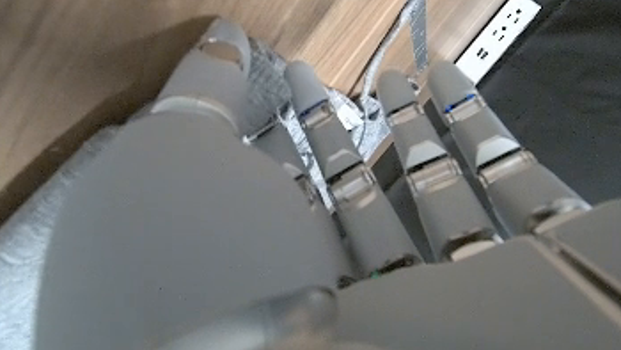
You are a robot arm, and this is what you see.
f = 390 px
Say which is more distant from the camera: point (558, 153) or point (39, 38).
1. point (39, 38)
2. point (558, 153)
2. point (558, 153)

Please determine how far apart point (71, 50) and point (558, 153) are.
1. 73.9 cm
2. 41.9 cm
1. 73.9 cm

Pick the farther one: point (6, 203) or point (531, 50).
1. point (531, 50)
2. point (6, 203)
1. point (531, 50)

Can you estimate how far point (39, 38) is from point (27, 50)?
0.4 cm

